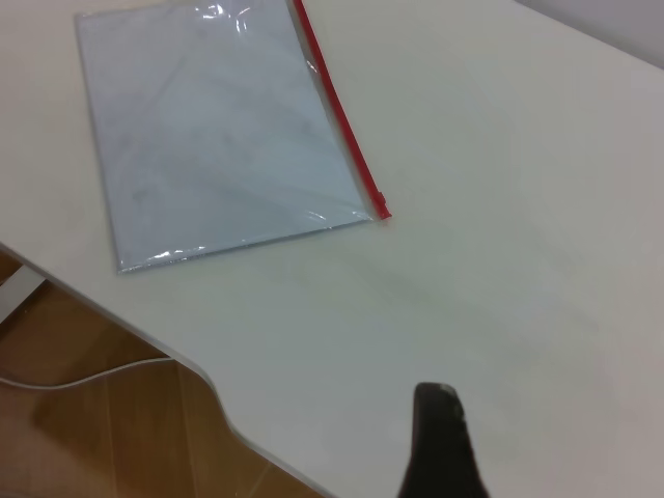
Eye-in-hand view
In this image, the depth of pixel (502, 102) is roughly 66.3 centimeters.
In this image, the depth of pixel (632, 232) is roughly 59.3 centimeters.
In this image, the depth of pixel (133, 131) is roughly 59.4 centimeters.
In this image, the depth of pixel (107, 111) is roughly 60.3 centimeters.
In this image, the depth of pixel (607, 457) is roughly 48.1 centimeters.
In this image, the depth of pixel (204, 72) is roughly 64.0 centimeters.
